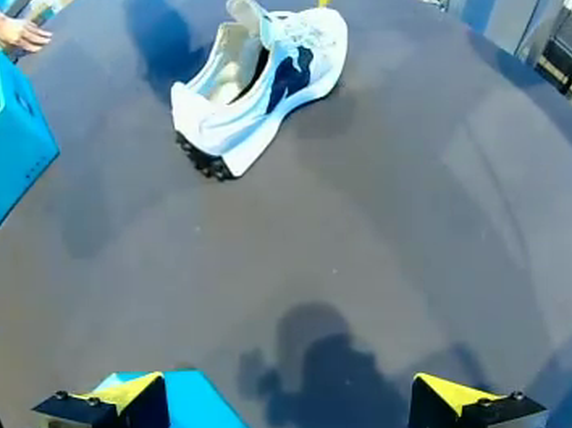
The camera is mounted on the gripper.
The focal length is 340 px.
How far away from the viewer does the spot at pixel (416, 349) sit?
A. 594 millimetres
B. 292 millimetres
B.
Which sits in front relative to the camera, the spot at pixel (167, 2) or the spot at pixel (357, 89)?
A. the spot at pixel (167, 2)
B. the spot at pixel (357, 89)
B.
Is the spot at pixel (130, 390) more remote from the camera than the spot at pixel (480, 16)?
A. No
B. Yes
A.
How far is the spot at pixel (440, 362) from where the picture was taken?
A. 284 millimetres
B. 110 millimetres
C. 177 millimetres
A.
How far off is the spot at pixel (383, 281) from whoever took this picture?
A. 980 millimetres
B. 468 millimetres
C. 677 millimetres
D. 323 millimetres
D.
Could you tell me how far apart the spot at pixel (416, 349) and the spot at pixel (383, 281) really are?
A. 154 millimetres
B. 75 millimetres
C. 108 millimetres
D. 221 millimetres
B.
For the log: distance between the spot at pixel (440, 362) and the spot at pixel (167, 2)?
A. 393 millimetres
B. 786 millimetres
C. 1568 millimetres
B.
